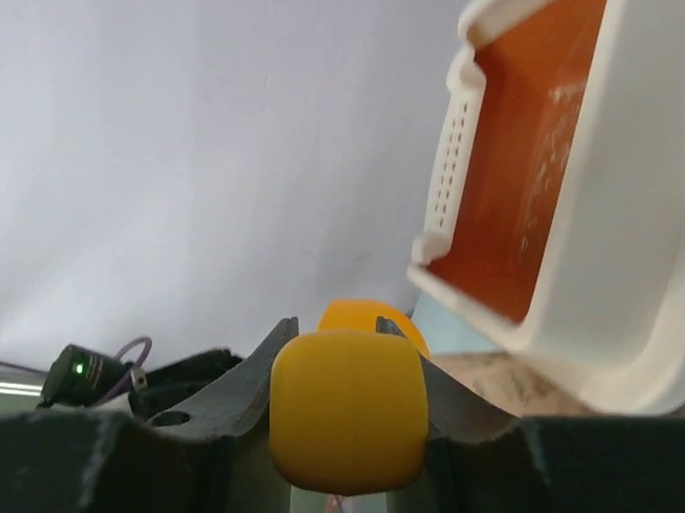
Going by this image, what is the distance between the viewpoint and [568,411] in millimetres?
319

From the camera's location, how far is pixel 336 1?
65.3 centimetres

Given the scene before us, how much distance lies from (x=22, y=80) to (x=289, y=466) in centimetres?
81.2

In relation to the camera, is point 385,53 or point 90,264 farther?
point 90,264

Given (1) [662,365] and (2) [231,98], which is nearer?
(1) [662,365]

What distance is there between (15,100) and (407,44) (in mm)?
583

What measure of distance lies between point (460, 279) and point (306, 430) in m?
0.471

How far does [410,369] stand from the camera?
0.079 metres

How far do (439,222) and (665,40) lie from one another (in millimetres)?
339

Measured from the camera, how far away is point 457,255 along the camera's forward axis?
534 mm

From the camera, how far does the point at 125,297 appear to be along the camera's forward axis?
90.2 centimetres

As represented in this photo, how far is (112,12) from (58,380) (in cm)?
49.9

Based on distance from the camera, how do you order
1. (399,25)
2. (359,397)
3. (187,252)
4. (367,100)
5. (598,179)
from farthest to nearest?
1. (187,252)
2. (367,100)
3. (399,25)
4. (598,179)
5. (359,397)

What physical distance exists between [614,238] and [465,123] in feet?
1.085

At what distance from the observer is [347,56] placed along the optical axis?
0.691 m

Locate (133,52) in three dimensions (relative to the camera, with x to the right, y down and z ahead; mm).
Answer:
(-297, -289, 673)

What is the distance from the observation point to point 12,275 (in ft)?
2.830

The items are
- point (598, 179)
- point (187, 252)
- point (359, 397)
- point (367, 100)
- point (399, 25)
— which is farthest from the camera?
point (187, 252)

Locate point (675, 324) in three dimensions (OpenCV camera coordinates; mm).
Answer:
(152, 31, 213)

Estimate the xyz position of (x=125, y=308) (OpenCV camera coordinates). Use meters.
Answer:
(-0.425, 0.102, 0.917)

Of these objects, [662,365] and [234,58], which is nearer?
[662,365]

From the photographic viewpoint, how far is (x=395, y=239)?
864 mm

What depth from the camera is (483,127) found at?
1.700 ft
